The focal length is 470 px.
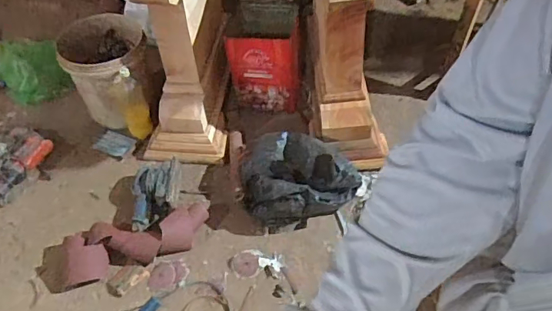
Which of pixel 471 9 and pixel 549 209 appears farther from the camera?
pixel 471 9

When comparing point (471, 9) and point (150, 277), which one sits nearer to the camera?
point (150, 277)

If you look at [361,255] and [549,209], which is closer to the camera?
[549,209]

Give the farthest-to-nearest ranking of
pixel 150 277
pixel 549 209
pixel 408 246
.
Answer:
pixel 150 277, pixel 408 246, pixel 549 209

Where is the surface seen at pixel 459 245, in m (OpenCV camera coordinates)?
(0.137, 0.067, 0.347)

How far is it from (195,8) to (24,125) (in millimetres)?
877

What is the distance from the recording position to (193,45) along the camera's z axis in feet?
5.09

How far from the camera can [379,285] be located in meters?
0.34

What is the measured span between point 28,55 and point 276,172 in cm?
117.3

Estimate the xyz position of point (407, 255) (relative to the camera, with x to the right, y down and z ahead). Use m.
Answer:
(0.096, 0.073, 0.339)

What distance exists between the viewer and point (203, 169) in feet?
5.57

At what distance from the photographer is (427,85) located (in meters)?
1.89

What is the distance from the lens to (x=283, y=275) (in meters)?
1.41

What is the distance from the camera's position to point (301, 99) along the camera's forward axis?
180.6cm

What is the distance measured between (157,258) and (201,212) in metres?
0.20

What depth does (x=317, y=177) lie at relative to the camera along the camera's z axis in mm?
1445

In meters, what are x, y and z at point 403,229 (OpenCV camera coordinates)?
(0.093, 0.054, 0.340)

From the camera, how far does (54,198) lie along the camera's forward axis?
5.199 ft

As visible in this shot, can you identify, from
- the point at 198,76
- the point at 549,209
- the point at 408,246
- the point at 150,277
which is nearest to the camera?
the point at 549,209

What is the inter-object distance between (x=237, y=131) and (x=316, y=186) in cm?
48.0

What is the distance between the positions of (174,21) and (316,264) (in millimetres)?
887

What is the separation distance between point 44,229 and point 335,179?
96.7cm

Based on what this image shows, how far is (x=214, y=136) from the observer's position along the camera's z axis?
172.8cm
